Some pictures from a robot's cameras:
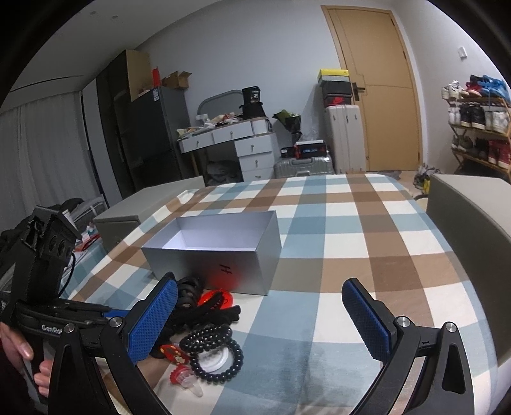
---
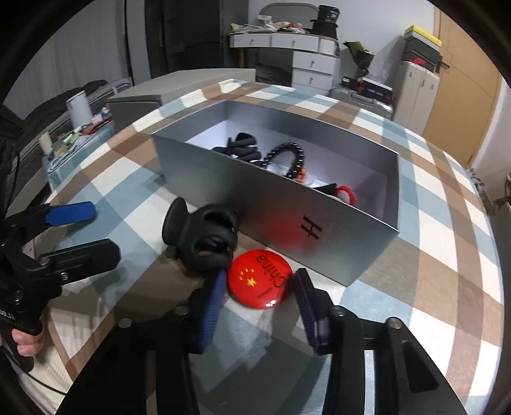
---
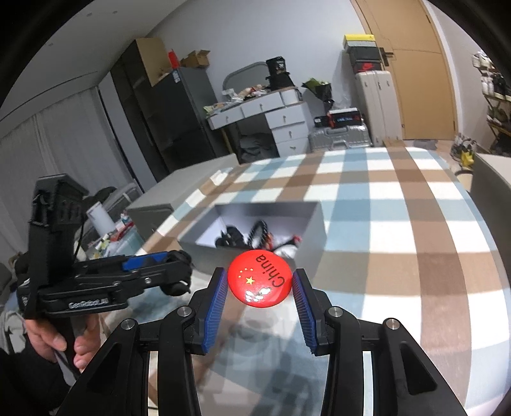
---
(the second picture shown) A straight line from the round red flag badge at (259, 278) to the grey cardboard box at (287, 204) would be 0.05 metres long.
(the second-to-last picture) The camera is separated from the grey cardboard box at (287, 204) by 0.10 metres.
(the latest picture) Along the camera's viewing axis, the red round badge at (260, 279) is 0.12 metres out.
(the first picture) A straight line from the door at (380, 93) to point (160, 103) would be 2.39 metres long.
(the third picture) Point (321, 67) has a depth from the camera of 1.47 metres.
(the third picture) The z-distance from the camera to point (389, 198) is 0.29 metres.
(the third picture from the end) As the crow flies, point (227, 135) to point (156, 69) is 1.51 metres.
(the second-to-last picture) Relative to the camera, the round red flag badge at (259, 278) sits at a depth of 0.12 metres.
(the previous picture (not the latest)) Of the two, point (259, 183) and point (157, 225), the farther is point (157, 225).
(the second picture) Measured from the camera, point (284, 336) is 0.10 metres away.
